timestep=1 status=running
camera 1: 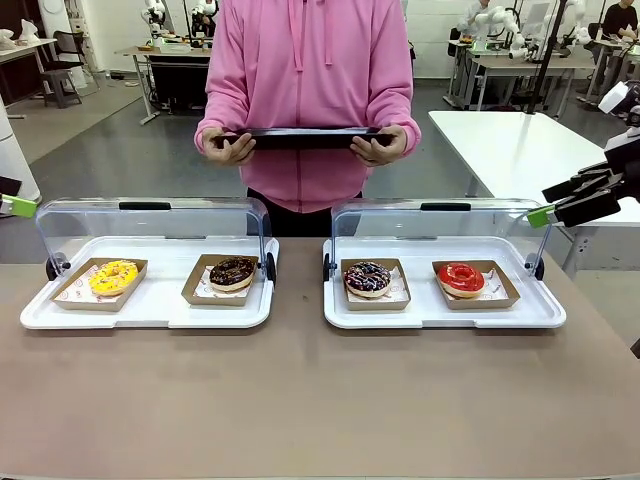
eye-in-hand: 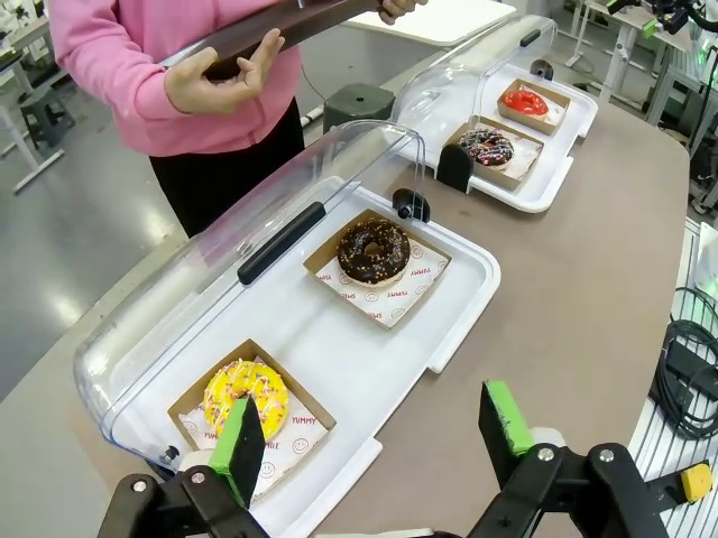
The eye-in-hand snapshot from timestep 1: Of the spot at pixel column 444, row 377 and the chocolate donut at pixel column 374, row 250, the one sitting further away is the chocolate donut at pixel column 374, row 250.
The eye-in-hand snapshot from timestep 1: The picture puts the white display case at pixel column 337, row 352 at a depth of 46.7 cm.
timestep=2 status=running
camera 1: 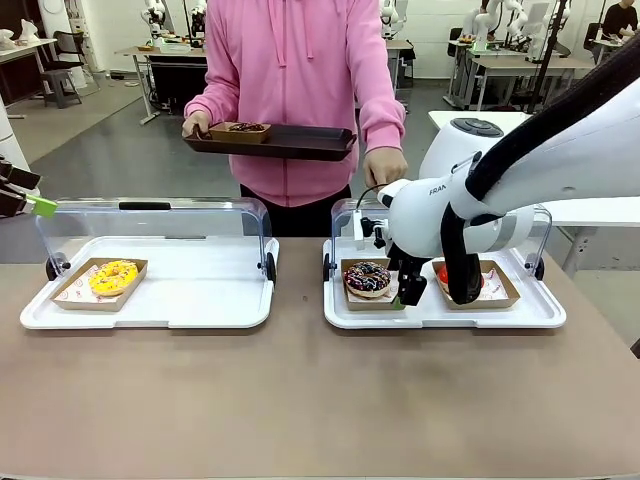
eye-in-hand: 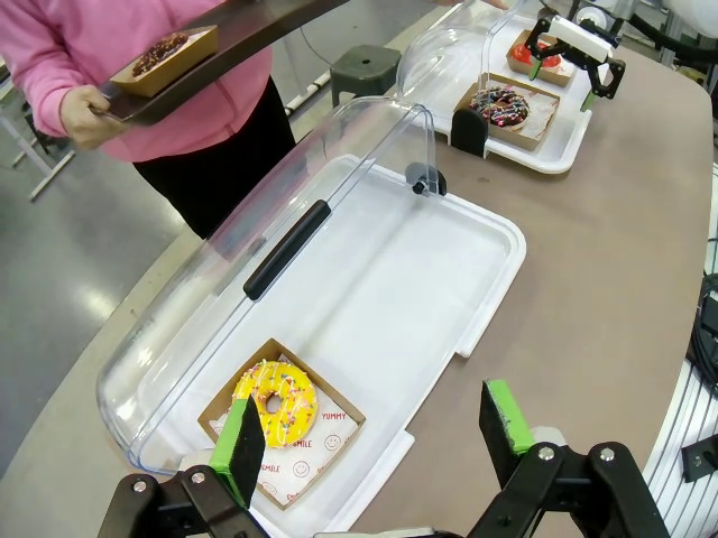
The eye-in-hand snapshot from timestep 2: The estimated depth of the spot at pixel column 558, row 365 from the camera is 41.1 cm.
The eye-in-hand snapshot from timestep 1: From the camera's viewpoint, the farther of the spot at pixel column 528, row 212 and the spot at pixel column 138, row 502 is the spot at pixel column 528, row 212.
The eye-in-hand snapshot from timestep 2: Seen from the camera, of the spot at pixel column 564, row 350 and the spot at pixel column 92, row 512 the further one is the spot at pixel column 92, row 512.
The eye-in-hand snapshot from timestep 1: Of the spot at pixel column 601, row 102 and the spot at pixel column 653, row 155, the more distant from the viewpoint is the spot at pixel column 601, row 102.
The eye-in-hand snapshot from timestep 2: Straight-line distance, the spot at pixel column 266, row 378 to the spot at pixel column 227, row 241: 16.4 cm.
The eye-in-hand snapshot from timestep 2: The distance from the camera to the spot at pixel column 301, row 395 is 40.3 cm.
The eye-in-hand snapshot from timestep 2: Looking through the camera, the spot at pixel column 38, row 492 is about 121.7 cm away.
